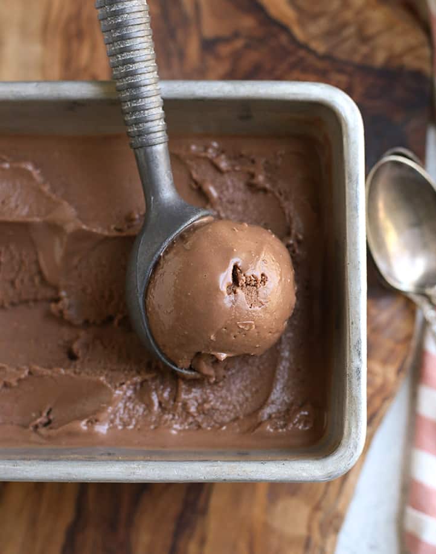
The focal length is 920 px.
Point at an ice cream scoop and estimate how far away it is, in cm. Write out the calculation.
Position in the image: (220, 293)
Edges: (156, 342), (283, 245)
Size in pixels = √((283 − 156)² + (342 − 245)²) = 160 px
Real size ≈ 4.9 cm
Depth = focal length × real size ÷ size in pixels = 920 × 4.9 ÷ 160 = 28.2 cm
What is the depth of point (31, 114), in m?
0.299
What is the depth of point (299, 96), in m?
0.285
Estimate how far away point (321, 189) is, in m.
0.308
